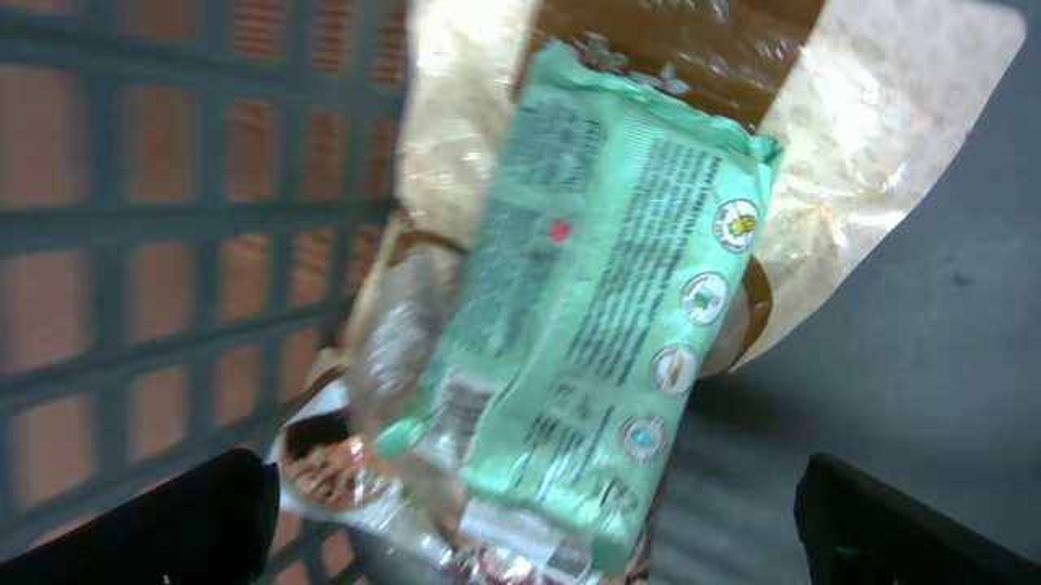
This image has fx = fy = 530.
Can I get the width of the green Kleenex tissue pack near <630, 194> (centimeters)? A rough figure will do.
7 cm
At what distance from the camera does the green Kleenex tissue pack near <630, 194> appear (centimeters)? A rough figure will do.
14 cm
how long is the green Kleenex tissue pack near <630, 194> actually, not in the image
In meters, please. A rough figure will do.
0.12 m
